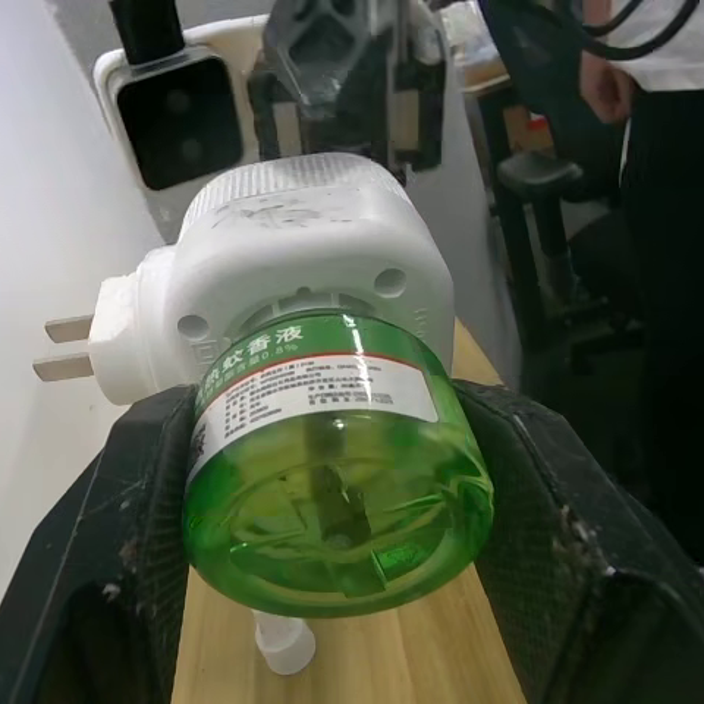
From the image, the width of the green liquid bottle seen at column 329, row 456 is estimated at 3.6 cm.
